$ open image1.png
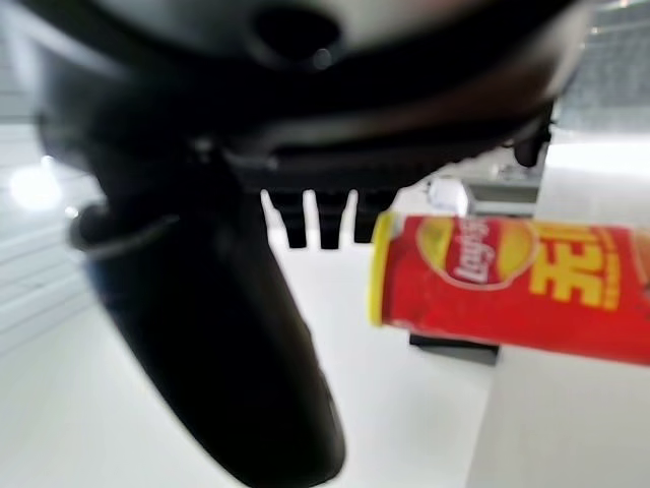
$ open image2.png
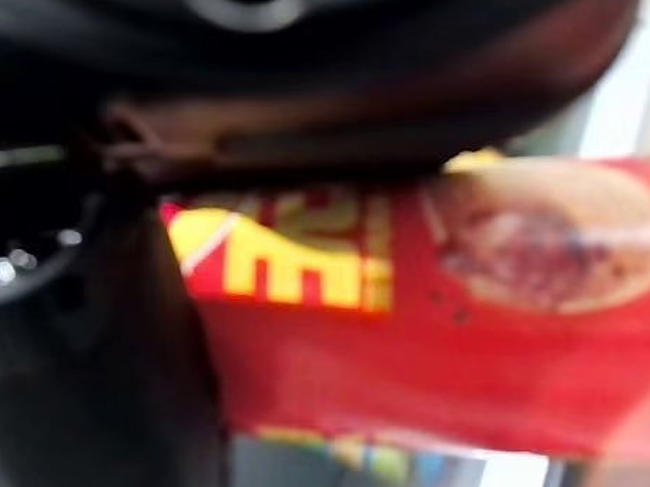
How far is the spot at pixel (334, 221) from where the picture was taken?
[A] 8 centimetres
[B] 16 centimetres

A

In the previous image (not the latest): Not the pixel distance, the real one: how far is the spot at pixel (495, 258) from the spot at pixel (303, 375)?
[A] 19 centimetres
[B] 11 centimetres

B

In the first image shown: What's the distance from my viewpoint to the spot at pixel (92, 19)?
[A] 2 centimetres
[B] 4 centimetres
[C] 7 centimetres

B

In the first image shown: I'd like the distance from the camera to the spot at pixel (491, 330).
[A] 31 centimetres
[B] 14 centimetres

B

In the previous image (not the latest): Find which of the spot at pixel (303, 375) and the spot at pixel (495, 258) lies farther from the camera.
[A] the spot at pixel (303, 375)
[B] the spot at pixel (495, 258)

B

